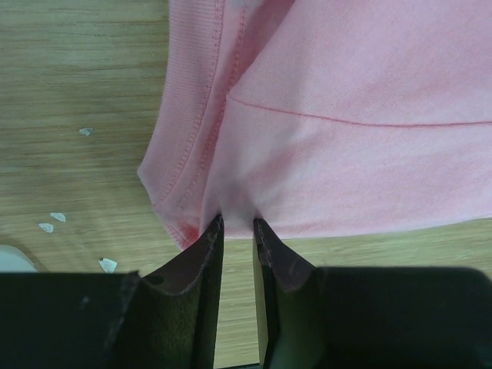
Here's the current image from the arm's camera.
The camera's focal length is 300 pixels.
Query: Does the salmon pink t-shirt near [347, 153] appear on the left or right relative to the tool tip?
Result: right
